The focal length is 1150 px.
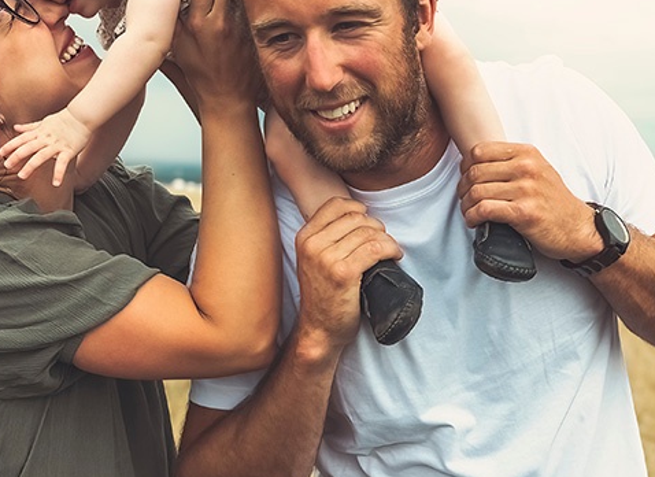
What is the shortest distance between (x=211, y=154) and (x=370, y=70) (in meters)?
0.40

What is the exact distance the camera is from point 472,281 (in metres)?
2.49

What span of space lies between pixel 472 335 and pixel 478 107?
1.66 ft

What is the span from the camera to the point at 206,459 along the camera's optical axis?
2.58 meters

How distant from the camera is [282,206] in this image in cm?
267

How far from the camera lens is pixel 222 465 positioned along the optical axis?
2536mm

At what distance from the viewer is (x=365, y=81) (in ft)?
7.94

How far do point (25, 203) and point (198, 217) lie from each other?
67 centimetres

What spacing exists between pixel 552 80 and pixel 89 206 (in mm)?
1151

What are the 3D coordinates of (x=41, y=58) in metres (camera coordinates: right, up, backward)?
(-0.65, 0.41, -2.56)

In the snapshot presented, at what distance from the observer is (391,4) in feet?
8.01

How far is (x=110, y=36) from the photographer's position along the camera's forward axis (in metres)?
3.29

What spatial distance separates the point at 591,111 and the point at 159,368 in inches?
45.2

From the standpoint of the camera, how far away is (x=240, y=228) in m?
2.40

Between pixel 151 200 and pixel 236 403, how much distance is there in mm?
661

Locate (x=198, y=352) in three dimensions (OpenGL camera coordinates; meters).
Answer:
(-0.25, -0.22, -2.26)

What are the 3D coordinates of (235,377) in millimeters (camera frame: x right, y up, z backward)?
(-211, -315, -2623)

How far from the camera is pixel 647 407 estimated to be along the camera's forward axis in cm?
800

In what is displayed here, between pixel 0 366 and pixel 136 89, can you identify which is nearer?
pixel 0 366
